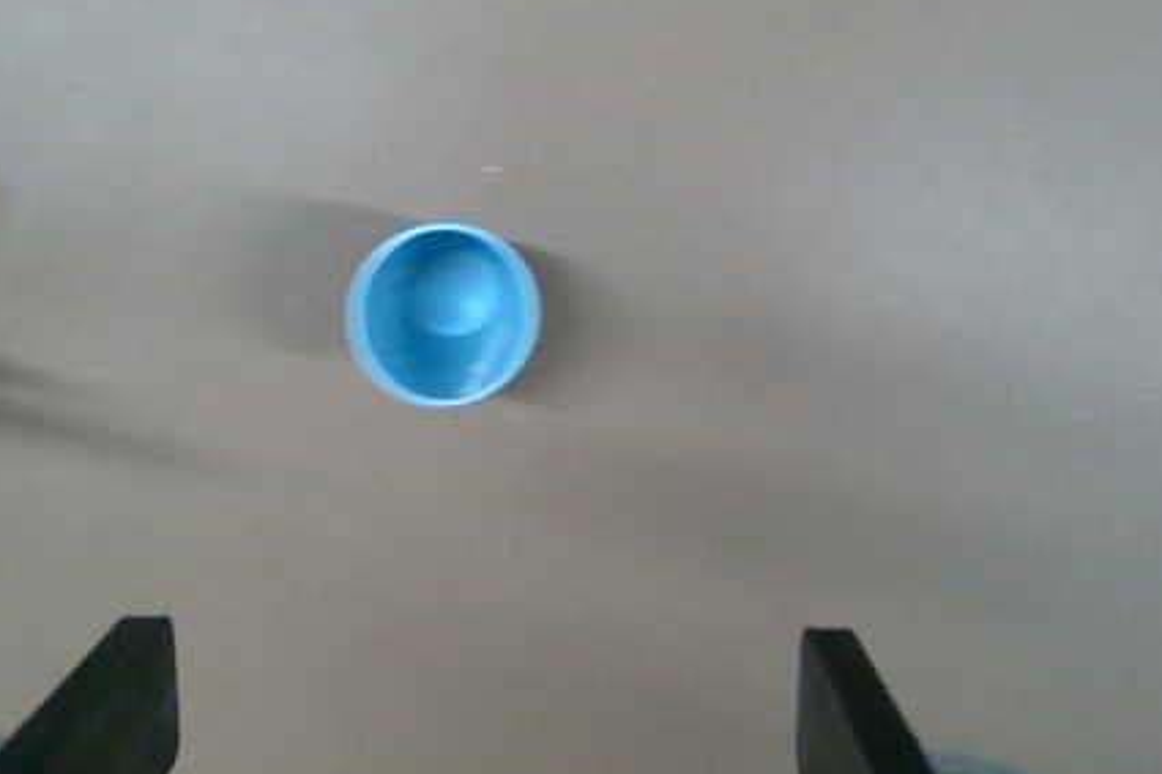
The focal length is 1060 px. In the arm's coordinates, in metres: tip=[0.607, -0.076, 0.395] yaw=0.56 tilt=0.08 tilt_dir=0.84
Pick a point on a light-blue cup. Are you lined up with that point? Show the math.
Light-blue cup: pixel (447, 299)
Where the gripper would land: (481, 360)
Error right in the picture: about -0.017 m
Error up in the picture: about 0.029 m
Picture right, in the arm's axes = (cos(yaw), sin(yaw)) = (cos(0.56), sin(0.56)) = (0.847, 0.531)
Picture up, in the arm's axes = (-sin(yaw), cos(yaw)) = (-0.531, 0.847)
Move = error right * picture right + error up * picture up = -0.017 * (0.847, 0.531) + 0.029 * (-0.531, 0.847) = (-0.030, 0.016) m
New position = tip + move = (0.607, -0.076) + (-0.030, 0.016) = (0.577, -0.060) m
Distance to move = sqrt((-0.030)^2 + 0.016^2) = 0.034 m
Lined up (within 0.02 m)? 0.034 >= 0.02, so no
